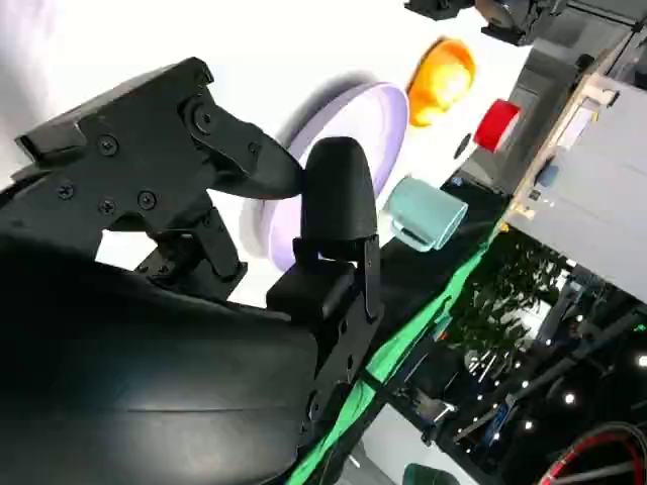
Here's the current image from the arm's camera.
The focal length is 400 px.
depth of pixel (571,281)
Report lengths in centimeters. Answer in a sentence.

Pixel (571,281) appears at a camera distance of 405.1 cm.

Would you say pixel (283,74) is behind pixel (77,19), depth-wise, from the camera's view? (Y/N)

Y.

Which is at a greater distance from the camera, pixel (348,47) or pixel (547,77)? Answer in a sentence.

When pixel (348,47) and pixel (547,77) are compared by camera distance, the farther is pixel (547,77).

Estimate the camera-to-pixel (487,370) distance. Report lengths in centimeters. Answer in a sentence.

The distance between the lens and pixel (487,370) is 418.7 cm.

